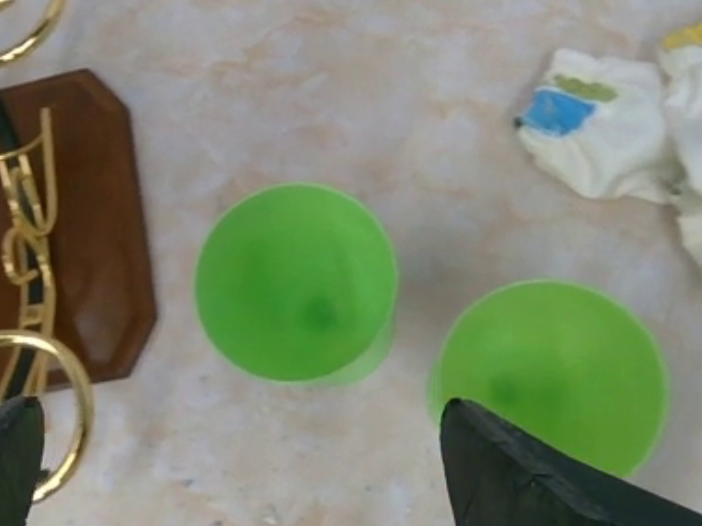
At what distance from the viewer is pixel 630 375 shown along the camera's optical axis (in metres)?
0.288

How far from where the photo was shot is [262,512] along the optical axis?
0.437m

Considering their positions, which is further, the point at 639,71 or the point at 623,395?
the point at 639,71

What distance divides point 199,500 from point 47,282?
0.170m

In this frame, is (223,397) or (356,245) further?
(223,397)

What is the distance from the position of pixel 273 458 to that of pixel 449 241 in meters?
0.173

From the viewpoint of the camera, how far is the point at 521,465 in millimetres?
106

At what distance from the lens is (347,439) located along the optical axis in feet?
1.451

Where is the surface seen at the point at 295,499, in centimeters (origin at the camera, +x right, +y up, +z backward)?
(-3.4, -14.5, -43.7)

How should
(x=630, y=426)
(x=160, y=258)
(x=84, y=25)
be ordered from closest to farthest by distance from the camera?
1. (x=630, y=426)
2. (x=160, y=258)
3. (x=84, y=25)

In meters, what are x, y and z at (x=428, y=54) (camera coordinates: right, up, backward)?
(0.049, 0.134, -0.486)

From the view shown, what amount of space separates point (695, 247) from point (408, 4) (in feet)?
0.761

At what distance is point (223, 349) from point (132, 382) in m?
0.193

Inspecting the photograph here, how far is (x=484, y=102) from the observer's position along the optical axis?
1.566 ft

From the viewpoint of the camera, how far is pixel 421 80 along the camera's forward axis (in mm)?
483

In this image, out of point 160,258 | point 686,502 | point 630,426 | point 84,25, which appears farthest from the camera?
point 84,25

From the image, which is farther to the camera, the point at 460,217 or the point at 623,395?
the point at 460,217

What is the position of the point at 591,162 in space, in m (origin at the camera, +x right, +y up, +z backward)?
(0.136, 0.057, -0.438)

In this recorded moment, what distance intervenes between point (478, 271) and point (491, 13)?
168 mm

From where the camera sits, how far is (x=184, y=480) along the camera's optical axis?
0.443 meters

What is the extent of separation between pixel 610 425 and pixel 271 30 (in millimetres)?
340

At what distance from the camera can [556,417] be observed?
11.62 inches

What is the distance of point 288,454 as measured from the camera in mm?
443
